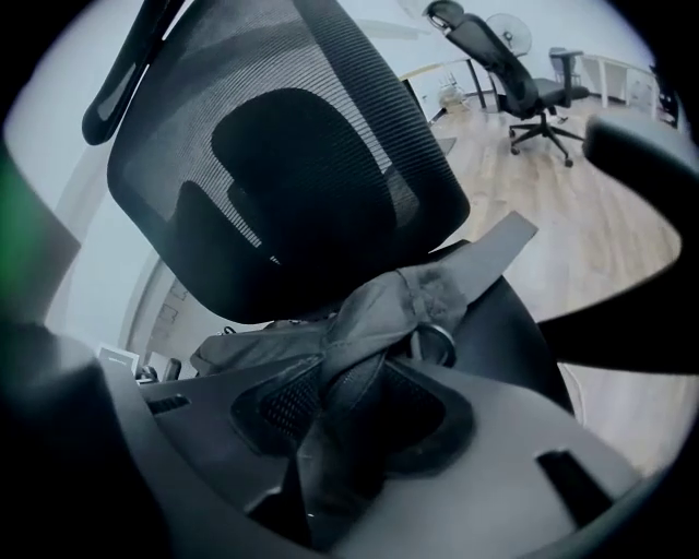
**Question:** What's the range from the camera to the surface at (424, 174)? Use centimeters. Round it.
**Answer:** Approx. 14 cm

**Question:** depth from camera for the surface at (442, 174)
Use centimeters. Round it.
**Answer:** Approx. 14 cm

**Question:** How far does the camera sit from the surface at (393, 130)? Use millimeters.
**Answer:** Approx. 109 mm

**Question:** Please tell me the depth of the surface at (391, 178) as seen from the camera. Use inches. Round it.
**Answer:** Approx. 6 in

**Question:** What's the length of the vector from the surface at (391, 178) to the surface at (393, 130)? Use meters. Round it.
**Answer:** Approx. 0.04 m

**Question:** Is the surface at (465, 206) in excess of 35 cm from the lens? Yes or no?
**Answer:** No

